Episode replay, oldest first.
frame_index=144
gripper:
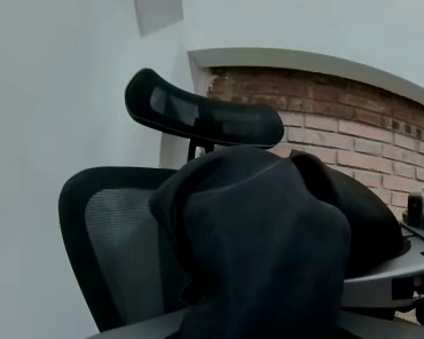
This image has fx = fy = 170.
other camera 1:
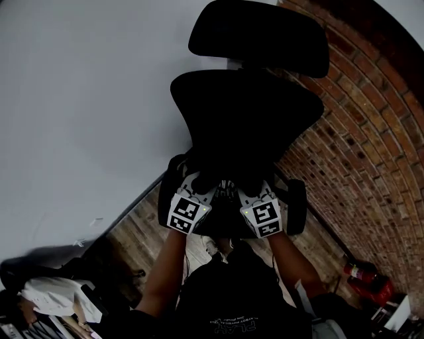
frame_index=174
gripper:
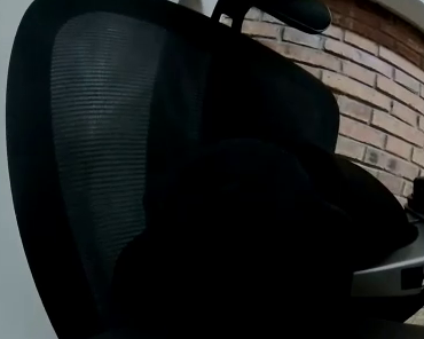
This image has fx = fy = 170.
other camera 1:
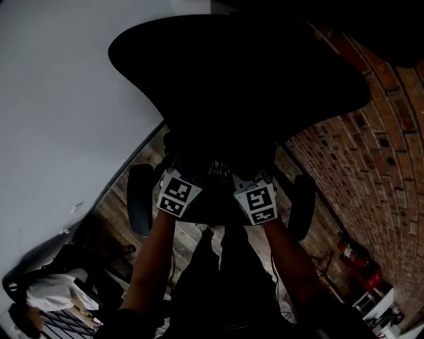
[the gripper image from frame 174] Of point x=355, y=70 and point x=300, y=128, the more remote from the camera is point x=355, y=70.
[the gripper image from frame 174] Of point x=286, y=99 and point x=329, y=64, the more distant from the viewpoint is point x=329, y=64.
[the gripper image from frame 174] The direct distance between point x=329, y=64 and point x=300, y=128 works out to 29.1cm.
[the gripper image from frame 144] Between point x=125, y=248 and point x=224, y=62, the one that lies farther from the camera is point x=224, y=62.
